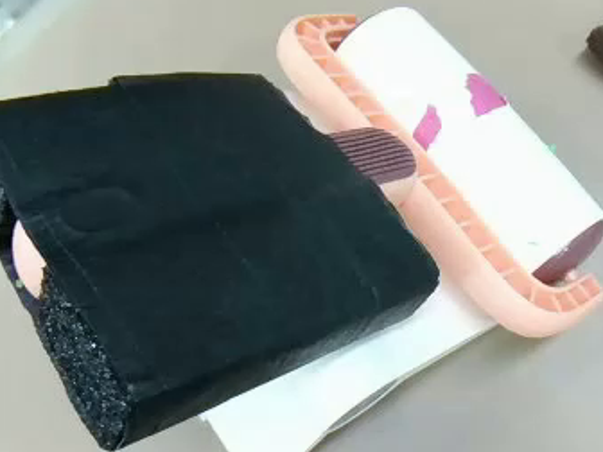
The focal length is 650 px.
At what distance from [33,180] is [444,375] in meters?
0.166

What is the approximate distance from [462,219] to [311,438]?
0.080 meters

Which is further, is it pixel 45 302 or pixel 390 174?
pixel 390 174

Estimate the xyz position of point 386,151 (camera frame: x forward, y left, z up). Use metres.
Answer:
(0.187, -0.024, 0.022)

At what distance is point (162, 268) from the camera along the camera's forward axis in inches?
4.68

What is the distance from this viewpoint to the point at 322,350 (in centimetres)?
13.5

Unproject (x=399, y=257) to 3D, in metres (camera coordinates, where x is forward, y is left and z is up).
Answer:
(0.149, -0.022, -0.007)

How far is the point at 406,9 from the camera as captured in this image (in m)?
0.217

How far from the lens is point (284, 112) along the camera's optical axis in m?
0.164

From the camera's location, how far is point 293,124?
0.162 m

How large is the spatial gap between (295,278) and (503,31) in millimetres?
187

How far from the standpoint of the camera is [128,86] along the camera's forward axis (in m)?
0.147

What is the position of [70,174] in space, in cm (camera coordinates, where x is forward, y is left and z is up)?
(12.4, 4.6, 1.1)

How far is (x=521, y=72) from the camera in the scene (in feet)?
0.847

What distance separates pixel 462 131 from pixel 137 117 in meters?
0.103

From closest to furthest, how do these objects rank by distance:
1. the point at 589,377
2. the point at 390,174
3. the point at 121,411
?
1. the point at 121,411
2. the point at 390,174
3. the point at 589,377

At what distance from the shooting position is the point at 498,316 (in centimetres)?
18.0

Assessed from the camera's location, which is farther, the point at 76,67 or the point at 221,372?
the point at 76,67

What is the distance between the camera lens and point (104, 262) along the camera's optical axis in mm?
114

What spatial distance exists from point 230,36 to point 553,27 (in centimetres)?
14.5

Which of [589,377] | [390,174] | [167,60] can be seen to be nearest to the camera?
[390,174]
